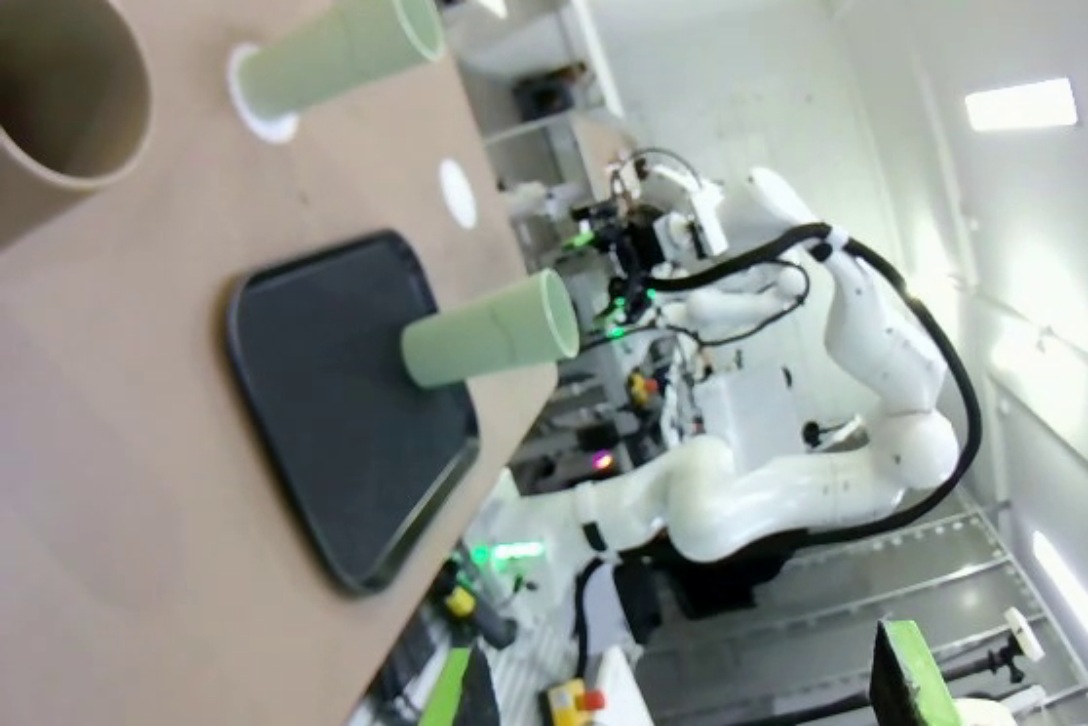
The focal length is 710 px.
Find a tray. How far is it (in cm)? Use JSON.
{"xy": [351, 416], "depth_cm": 56.9}
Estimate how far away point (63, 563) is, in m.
0.265
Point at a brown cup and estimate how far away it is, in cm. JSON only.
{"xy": [69, 73], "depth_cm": 19.0}
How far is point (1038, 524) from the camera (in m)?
3.767
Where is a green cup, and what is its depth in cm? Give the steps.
Location: (492, 328)
Opposite edges: (403, 352), (573, 310)
Size in the image = √((573 − 403)² + (352 − 310)²) = 175 px
True size ≈ 17.6 cm
Depth = focal length × true size / size in the image = 710 × 17.6 / 175 = 71.4 cm
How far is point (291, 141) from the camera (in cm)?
55.9
